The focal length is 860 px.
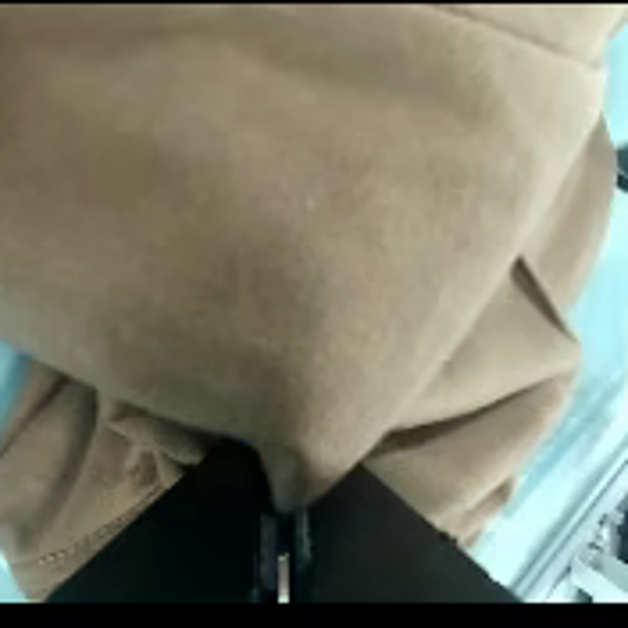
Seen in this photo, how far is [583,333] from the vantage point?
19.09 inches

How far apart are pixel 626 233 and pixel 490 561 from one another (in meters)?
0.204

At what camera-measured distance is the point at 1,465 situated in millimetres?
196

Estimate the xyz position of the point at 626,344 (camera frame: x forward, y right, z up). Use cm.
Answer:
(55.2, 20.0, -1.9)

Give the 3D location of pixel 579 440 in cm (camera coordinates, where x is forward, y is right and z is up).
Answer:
(52.5, 16.2, -7.7)

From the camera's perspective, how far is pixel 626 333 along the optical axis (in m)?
0.547

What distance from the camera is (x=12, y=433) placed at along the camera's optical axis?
0.644ft

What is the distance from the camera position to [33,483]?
201 millimetres

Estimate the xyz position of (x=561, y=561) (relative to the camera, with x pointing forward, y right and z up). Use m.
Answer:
(0.530, 0.153, -0.153)

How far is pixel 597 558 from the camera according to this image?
55.2 centimetres

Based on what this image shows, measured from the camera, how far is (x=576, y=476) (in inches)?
21.01

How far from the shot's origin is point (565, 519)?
53.6 cm

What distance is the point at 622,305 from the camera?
528mm
